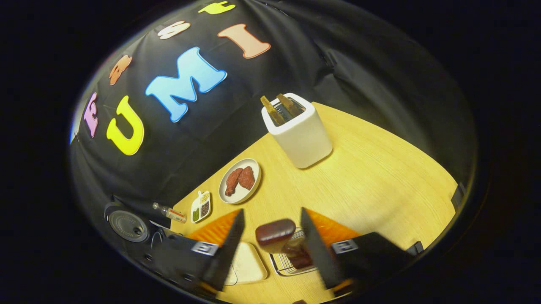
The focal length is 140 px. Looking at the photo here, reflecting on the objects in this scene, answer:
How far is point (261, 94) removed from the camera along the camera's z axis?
61.3 centimetres

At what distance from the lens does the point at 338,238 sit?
73 mm

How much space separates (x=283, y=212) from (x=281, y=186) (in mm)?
90

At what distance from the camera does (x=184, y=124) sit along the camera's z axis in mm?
539

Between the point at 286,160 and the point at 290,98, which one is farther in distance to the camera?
the point at 286,160

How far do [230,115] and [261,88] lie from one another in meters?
0.214

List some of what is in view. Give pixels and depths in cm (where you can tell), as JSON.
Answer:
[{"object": "wire chopstick holder", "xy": [287, 261]}, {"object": "sectioned dish", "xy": [200, 207], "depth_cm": 50.7}, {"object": "wooden spoon", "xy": [277, 236]}, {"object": "wooden table", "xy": [380, 177], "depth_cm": 22.0}, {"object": "white container", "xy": [298, 131], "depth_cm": 27.9}]

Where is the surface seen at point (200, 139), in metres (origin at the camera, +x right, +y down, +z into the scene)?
(-0.354, -0.091, 0.605)

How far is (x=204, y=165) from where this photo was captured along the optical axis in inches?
26.83

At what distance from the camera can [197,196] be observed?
61.5cm

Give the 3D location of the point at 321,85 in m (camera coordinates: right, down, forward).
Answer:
(0.286, -0.451, 0.645)

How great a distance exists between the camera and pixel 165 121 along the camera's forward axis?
1.599 ft

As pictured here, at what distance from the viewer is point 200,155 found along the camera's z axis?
2.116ft

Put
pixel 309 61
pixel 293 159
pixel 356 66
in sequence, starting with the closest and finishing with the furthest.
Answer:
pixel 293 159, pixel 356 66, pixel 309 61

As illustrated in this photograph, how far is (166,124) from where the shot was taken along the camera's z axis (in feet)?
1.628

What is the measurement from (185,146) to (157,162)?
221 mm

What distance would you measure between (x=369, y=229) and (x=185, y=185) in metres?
0.879

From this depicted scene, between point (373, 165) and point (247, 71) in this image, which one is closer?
point (373, 165)
